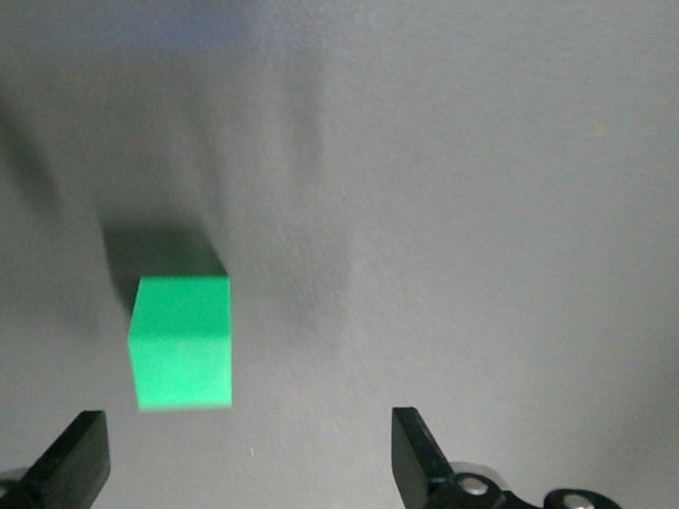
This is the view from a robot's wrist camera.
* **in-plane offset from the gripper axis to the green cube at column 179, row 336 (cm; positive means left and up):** 2.5, 3.5
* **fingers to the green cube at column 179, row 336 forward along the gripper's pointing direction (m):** 0.005
